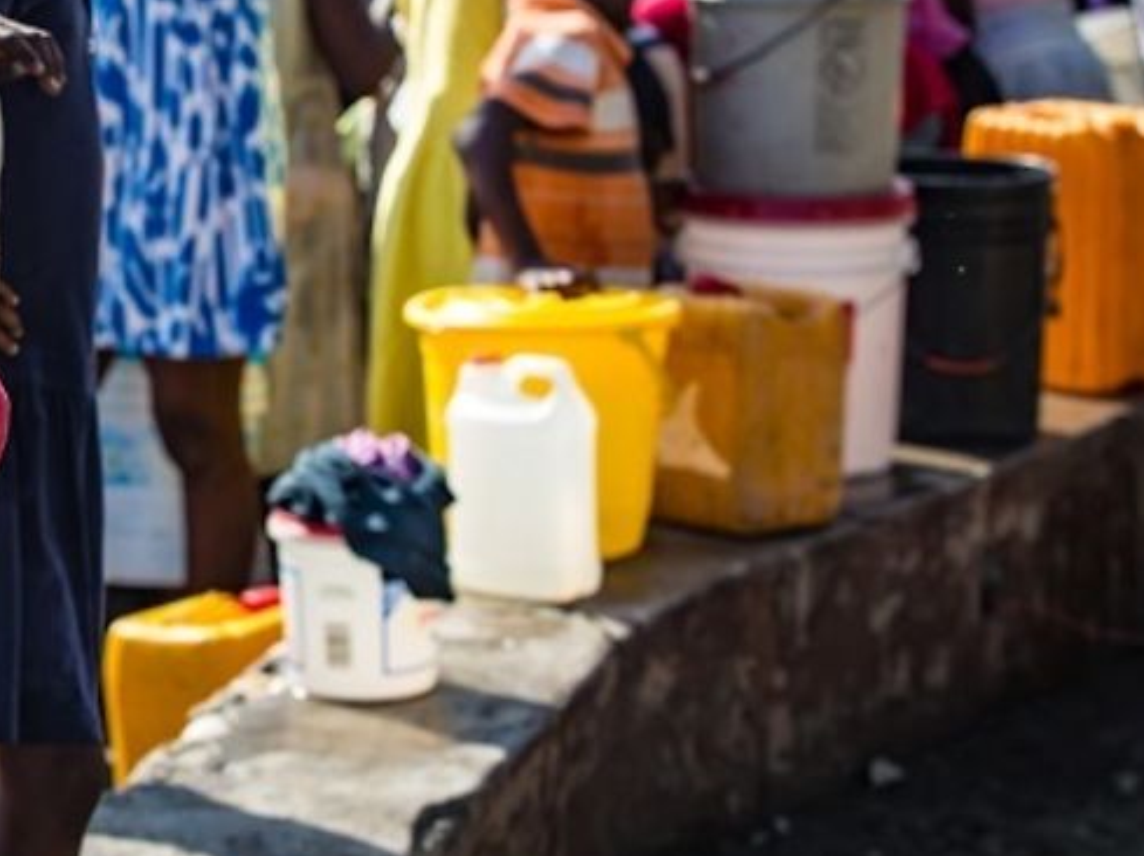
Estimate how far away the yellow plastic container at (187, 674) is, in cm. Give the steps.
Endpoints: (108, 749), (278, 590)
Physical size ~ 36.3 cm
Size in the image = sqrt((278 - 108)**2 + (749 - 590)**2) = 233 px
Focal length ~ 3370 px
Depth = focal length * physical size / size in the image = 3370 * 36.3 / 233 = 525.0 cm
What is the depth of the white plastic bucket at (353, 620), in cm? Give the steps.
Endpoints: (336, 535), (336, 702)
Physical size ~ 23.9 cm
Size in the image = 702 - 535 = 167 px
Depth = focal length * physical size / size in the image = 3370 * 23.9 / 167 = 482.3 cm
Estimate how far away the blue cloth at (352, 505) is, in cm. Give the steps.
Endpoints: (272, 484), (453, 596)
Physical size ~ 30.9 cm
Size in the image = sqrt((453 - 272)**2 + (596 - 484)**2) = 213 px
Depth = focal length * physical size / size in the image = 3370 * 30.9 / 213 = 488.9 cm
